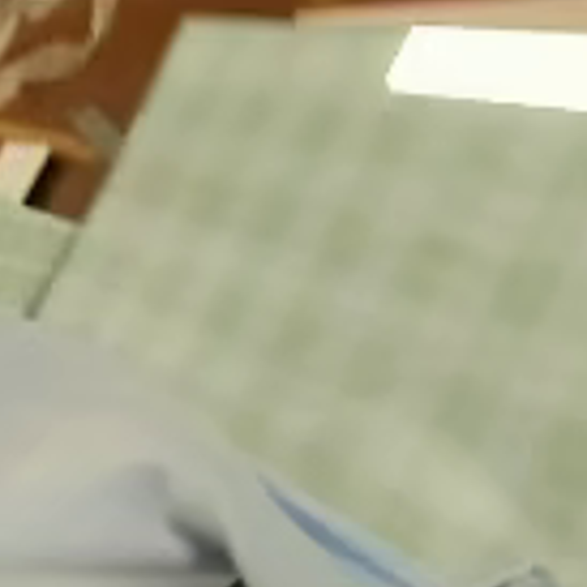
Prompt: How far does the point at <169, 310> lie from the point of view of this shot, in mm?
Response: 729 millimeters or so.

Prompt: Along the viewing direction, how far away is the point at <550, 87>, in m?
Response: I'd say 0.597 meters.

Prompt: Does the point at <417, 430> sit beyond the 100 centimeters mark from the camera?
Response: No

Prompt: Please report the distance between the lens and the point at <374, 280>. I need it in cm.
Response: Around 62.0 centimeters.

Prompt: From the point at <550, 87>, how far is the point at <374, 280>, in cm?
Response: That's roughly 15.1 centimeters.

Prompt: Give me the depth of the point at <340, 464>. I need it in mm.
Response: Depth: 580 millimeters.

